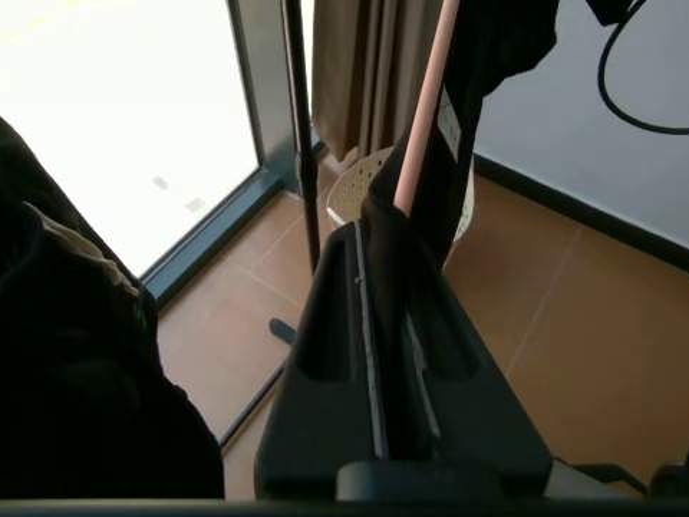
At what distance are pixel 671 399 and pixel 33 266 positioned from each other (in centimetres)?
147.4

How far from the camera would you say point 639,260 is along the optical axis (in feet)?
4.888

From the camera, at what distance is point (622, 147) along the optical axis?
131.6 centimetres

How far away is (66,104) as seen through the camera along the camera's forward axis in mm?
1078

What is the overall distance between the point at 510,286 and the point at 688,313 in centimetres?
51.7

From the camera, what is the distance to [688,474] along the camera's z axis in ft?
1.374

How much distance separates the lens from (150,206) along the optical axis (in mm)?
1400

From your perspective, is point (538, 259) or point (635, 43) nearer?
point (635, 43)

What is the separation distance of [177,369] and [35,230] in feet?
3.435

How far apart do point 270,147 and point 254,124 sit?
0.090 meters

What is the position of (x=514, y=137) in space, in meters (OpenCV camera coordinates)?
(0.550, -0.393, 1.510)

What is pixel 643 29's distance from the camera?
1.097 metres

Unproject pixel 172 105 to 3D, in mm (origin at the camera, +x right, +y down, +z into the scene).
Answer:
(-484, -432, 1303)

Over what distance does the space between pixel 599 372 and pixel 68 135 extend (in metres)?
1.523

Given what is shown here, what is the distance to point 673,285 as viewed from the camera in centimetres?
143.9

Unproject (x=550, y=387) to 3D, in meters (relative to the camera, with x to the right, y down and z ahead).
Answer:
(0.563, 0.352, 1.275)

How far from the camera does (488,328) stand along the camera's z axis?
1.375 m

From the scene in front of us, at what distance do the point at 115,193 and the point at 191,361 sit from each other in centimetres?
52.3

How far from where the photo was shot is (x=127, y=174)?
51.02 inches
